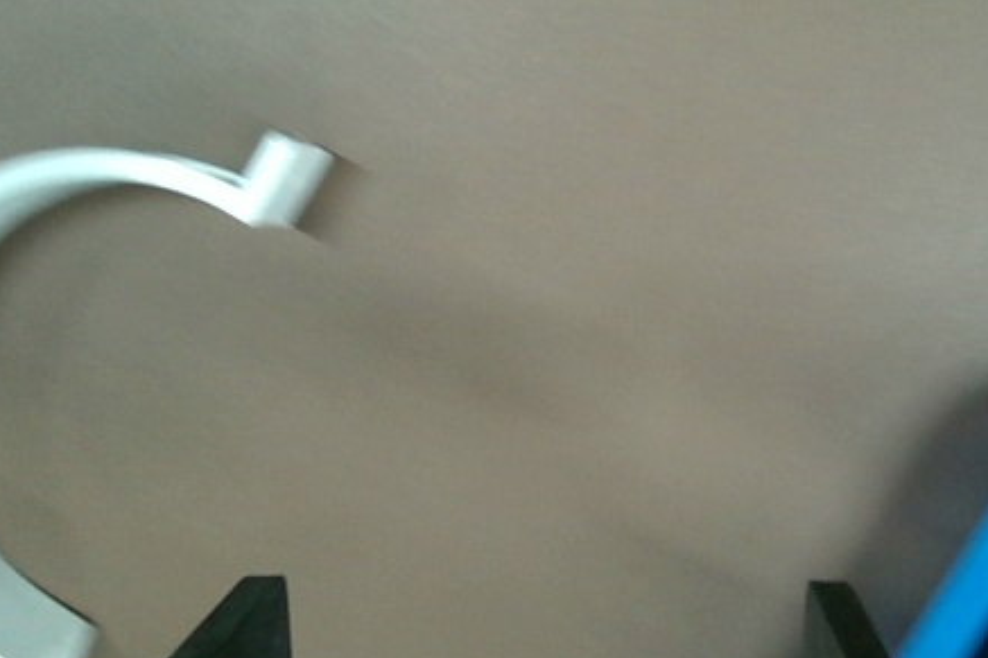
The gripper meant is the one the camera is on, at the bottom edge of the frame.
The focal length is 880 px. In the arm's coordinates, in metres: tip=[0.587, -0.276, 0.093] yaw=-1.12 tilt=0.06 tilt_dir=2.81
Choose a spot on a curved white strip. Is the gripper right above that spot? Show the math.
Curved white strip: at (35, 643)
Going straight down, the gripper lands at: (582, 461)
Error right in the picture ≈ -0.168 m
Error up in the picture ≈ -0.053 m
Picture right, in the arm's axes = (cos(yaw), sin(yaw)) = (cos(-1.12), sin(-1.12)) = (0.436, -0.900)
Picture up, in the arm's axes = (-sin(yaw), cos(yaw)) = (0.900, 0.436)
Move = error right · picture right + error up · picture up = -0.168 · (0.436, -0.900) + (-0.053) · (0.900, 0.436) = (-0.121, 0.128) m
New position = tip + move = (0.587, -0.276) + (-0.121, 0.128) = (0.466, -0.148) m
Distance to move = √((-0.121)² + 0.128²) = 0.176 m
Lined up (within 0.02 m)? 0.176 ≥ 0.02, so no
